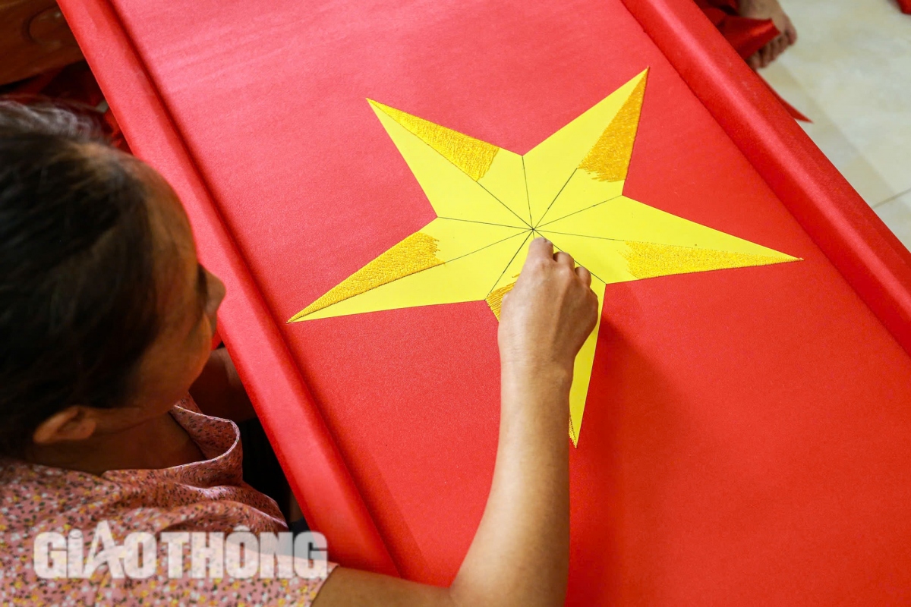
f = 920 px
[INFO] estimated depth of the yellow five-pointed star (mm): 799
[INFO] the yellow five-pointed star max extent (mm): 440
